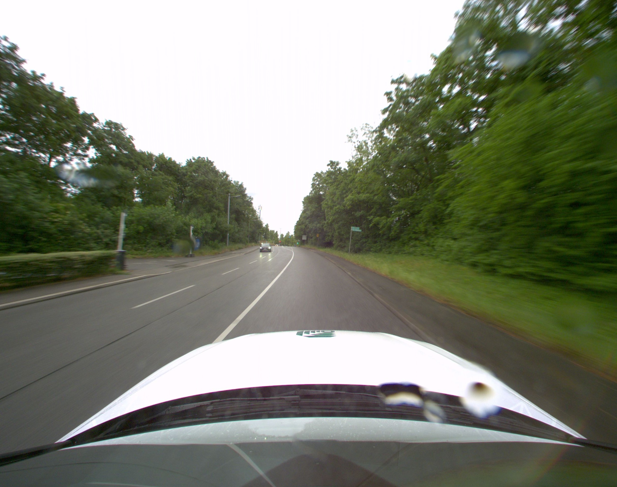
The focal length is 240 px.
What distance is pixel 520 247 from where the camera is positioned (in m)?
7.51

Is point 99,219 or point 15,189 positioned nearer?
point 15,189

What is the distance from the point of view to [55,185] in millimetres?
20518

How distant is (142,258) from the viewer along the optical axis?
2000 cm

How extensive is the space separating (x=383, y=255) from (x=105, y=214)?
23.2 m

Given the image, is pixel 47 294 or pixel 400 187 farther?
pixel 400 187

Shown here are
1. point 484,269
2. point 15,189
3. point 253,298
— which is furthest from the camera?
point 15,189

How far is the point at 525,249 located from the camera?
6824mm

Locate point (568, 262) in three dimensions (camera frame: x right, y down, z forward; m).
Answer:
(6.33, 0.46, 5.60)

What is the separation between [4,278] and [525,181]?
48.8 ft

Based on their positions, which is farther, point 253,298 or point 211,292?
point 211,292

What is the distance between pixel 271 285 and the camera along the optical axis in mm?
8530

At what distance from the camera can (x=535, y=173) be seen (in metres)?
6.94

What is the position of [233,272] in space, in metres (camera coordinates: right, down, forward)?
(-3.84, 1.48, 12.14)

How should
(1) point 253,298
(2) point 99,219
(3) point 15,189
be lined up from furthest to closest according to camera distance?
(2) point 99,219
(3) point 15,189
(1) point 253,298

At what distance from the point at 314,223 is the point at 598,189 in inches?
1795

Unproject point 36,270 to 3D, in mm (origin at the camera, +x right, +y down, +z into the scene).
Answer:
(-8556, 846, 7575)

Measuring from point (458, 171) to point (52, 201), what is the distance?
27.2m

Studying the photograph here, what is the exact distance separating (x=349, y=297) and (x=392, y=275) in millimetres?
3553

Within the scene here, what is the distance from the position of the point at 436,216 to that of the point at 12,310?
766 inches

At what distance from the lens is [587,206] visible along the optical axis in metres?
5.02

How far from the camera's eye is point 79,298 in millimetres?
6892

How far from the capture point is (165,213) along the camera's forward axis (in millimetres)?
21190
